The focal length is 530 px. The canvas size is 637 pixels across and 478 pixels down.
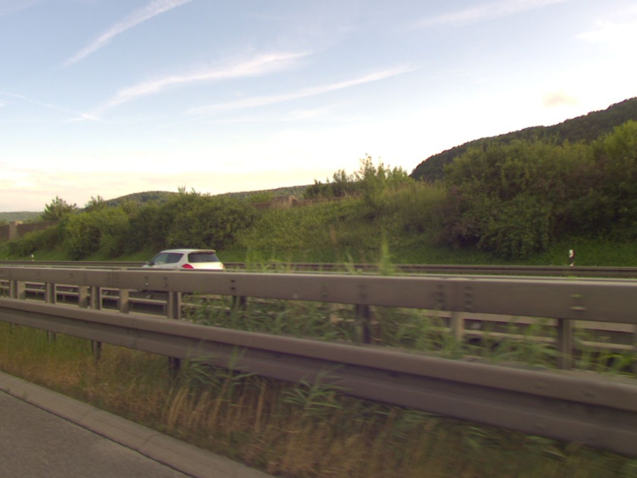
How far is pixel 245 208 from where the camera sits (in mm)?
41068

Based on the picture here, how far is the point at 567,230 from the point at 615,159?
347 cm

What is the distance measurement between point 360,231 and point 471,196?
26.2 feet

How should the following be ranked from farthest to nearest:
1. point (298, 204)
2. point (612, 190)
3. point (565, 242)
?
1. point (298, 204)
2. point (565, 242)
3. point (612, 190)

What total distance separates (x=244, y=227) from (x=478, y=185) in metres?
19.2

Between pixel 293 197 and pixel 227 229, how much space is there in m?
5.98

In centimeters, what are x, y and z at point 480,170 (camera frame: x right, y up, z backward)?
(816, 336, -2705)

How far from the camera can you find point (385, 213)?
3240 cm

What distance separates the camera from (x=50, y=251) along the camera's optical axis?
6147cm

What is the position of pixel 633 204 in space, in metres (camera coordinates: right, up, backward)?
(12.47, 1.33, -21.34)

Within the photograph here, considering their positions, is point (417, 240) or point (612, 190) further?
point (417, 240)

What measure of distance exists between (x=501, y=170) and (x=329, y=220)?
11881 mm

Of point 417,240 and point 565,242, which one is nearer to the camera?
point 565,242

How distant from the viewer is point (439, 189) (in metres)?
32.5

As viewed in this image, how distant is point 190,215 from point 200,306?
34358mm

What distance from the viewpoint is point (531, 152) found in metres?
26.0

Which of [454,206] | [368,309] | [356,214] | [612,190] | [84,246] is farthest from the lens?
[84,246]

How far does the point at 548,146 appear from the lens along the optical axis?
85.9ft

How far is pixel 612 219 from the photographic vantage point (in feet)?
74.6

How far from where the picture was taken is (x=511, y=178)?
27.0 meters

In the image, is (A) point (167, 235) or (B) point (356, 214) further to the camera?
(A) point (167, 235)

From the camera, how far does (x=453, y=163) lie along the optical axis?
3390 cm

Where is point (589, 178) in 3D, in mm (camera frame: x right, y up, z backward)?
(11560, 2501, -23000)
